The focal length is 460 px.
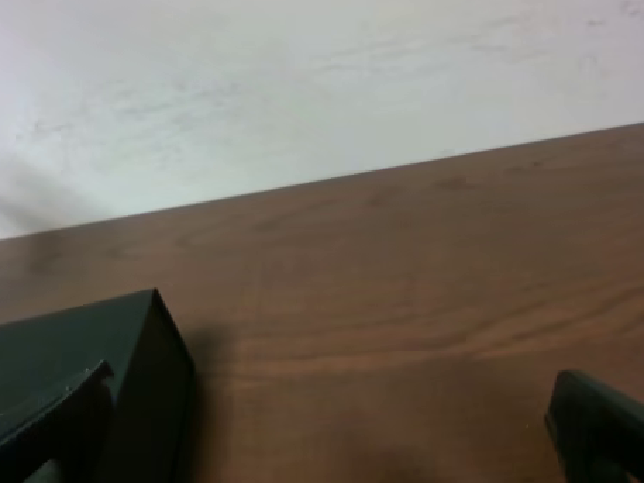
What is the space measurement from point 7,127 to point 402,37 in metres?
0.518

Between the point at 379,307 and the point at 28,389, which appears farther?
the point at 379,307

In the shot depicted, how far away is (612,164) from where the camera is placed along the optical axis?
0.496 meters

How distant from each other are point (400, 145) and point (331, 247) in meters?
0.200

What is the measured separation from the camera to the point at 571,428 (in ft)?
0.287

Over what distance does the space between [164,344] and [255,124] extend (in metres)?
0.351

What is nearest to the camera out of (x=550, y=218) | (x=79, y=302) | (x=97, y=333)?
(x=97, y=333)

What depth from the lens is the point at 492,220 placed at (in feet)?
1.492

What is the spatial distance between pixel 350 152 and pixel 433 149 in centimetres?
10.9

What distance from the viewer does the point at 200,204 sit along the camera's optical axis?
64.4 centimetres

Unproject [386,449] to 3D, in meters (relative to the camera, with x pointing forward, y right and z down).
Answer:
(0.269, 0.039, 0.124)

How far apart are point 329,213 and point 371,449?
0.313m

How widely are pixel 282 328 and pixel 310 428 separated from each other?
0.342 ft

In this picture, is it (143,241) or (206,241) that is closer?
(206,241)

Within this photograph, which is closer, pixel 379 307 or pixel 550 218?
pixel 379 307

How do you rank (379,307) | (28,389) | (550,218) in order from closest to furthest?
(28,389)
(379,307)
(550,218)

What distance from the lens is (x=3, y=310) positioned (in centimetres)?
51.2

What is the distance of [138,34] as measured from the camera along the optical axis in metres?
0.534

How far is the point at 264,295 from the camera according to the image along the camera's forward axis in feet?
1.411

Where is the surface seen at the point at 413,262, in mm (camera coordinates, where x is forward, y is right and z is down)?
(423, 85, 20)

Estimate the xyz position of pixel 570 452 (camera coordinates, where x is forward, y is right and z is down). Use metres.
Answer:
(0.088, 0.049, 0.041)

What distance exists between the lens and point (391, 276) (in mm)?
411

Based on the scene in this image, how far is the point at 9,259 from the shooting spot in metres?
0.625
